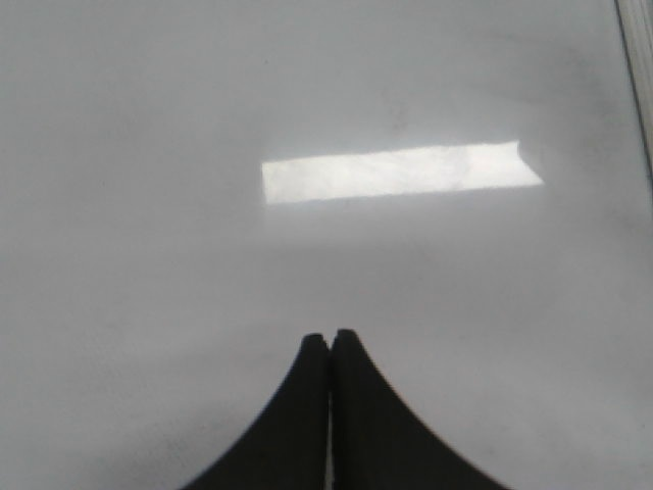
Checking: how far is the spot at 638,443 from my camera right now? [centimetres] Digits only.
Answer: 14.6
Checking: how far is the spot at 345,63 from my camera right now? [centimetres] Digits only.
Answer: 19.4
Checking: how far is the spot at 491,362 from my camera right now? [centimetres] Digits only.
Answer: 15.7
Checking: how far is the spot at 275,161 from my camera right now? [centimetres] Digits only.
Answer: 18.5
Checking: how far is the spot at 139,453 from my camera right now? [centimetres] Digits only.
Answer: 16.0
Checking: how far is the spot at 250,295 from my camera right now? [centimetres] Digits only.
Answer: 17.1
